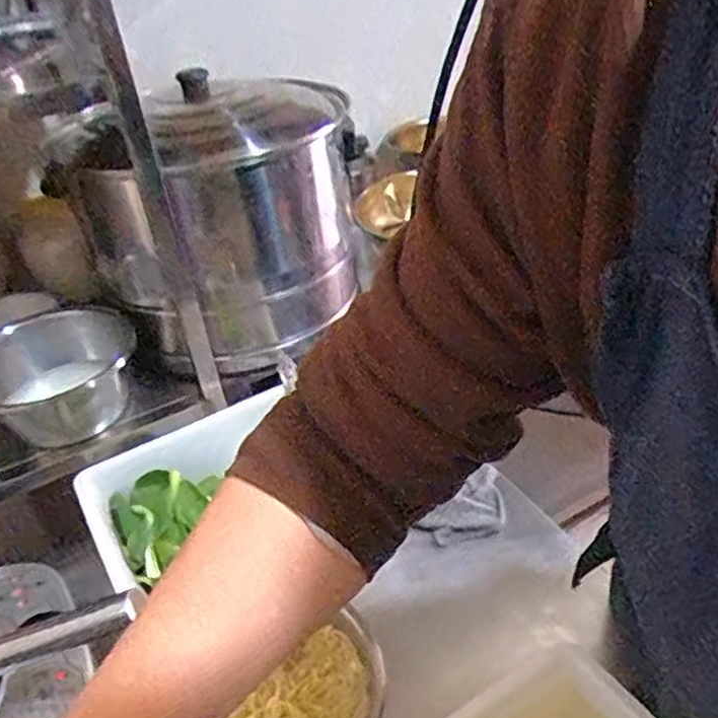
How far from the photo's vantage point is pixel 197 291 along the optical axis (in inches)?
36.76

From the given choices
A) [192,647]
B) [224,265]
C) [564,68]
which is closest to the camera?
[564,68]

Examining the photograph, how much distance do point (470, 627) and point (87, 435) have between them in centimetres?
51.8

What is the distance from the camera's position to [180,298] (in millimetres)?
928

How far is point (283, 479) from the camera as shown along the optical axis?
1.185ft

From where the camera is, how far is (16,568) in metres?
0.778

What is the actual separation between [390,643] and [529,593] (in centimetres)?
16.5

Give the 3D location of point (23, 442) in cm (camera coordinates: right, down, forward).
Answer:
(-40.1, 10.1, 83.3)

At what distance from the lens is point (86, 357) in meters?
0.978

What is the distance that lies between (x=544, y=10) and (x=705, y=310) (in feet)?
0.402

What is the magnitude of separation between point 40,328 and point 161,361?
0.595ft

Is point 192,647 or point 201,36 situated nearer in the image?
point 192,647

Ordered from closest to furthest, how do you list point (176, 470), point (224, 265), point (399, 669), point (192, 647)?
point (192, 647)
point (399, 669)
point (176, 470)
point (224, 265)

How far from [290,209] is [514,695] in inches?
24.10

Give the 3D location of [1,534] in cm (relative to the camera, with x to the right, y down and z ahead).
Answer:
(-44.6, 22.0, 86.3)

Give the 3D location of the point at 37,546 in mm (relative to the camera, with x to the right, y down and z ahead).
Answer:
(-415, 242, 890)

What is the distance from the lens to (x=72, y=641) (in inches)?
22.74

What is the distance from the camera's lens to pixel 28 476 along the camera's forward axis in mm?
850

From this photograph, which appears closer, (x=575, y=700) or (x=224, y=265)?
(x=575, y=700)

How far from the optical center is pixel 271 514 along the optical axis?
1.157 feet

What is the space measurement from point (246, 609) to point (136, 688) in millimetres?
58

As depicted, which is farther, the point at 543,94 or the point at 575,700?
the point at 575,700

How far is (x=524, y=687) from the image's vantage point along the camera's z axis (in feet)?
1.825
